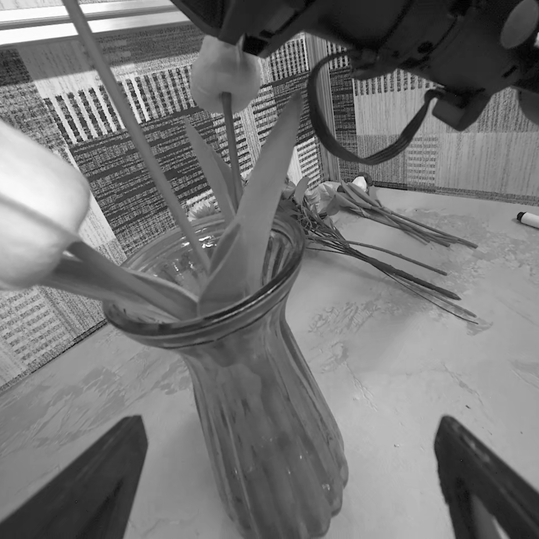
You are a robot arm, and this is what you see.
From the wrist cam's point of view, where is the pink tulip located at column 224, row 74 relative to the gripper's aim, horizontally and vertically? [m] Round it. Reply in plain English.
Just 0.03 meters to the left and 0.10 meters up.
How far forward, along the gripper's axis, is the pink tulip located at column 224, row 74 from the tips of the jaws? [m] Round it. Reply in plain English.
I'd say 0.11 meters.
